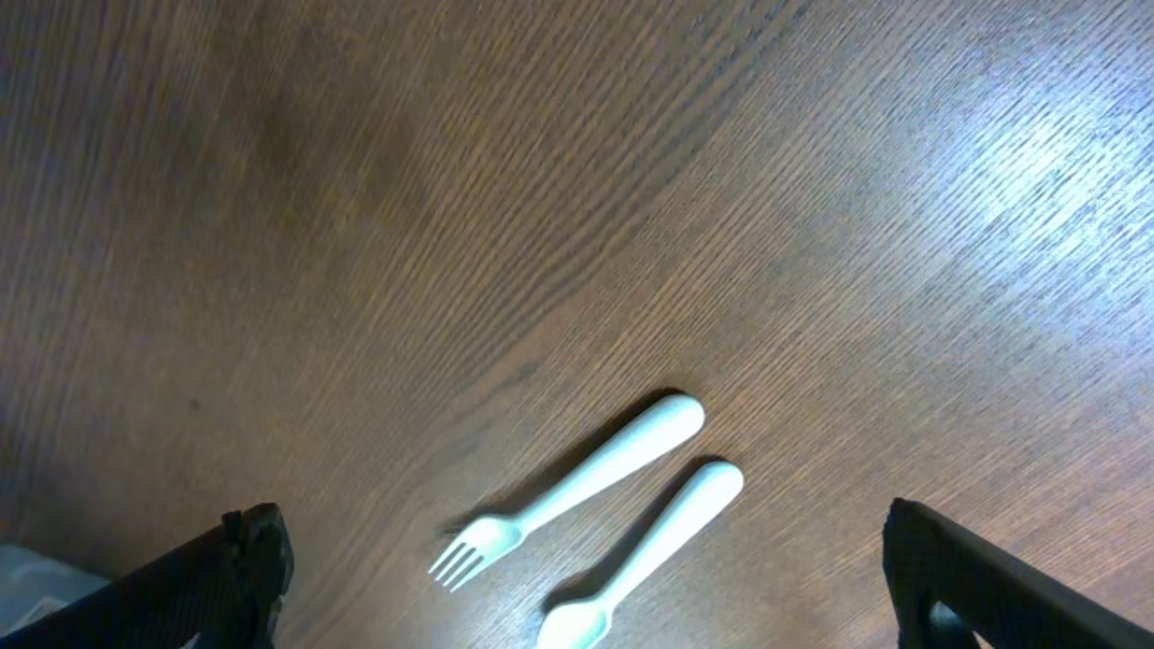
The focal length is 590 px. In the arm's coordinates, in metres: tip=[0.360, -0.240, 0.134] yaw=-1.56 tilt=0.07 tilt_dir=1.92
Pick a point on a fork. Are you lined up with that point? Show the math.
Fork: at (668, 424)
Spot straight below the gripper: (597, 252)
Gap right in the image ~ 0.031 m
Gap up in the image ~ -0.073 m
Image right, in the arm's axes = (cos(yaw), sin(yaw)) = (cos(-1.56), sin(-1.56)) = (0.011, -1.000)
Image up, in the arm's axes = (-sin(yaw), cos(yaw)) = (1.000, 0.011)
Move = gap right * image right + gap up * image up = 0.031 * (0.011, -1.000) + (-0.073) * (1.000, 0.011) = (-0.073, -0.032) m
Target = tip + move = (0.360, -0.240) + (-0.073, -0.032) = (0.287, -0.272) m
Distance to move = sqrt((-0.073)**2 + (-0.032)**2) = 0.080 m
Lined up (within 0.02 m)? 0.080 >= 0.02, so no
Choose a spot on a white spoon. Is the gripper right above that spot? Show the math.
White spoon: at (698, 507)
Spot straight below the gripper: (597, 252)
Gap right in the image ~ 0.048 m
Gap up in the image ~ -0.120 m
Image right, in the arm's axes = (cos(yaw), sin(yaw)) = (cos(-1.56), sin(-1.56)) = (0.011, -1.000)
Image up, in the arm's axes = (-sin(yaw), cos(yaw)) = (1.000, 0.011)
Move = gap right * image right + gap up * image up = 0.048 * (0.011, -1.000) + (-0.120) * (1.000, 0.011) = (-0.119, -0.049) m
Target = tip + move = (0.360, -0.240) + (-0.119, -0.049) = (0.241, -0.289) m
Distance to move = sqrt((-0.119)**2 + (-0.049)**2) = 0.129 m
Lined up (within 0.02 m)? 0.129 >= 0.02, so no
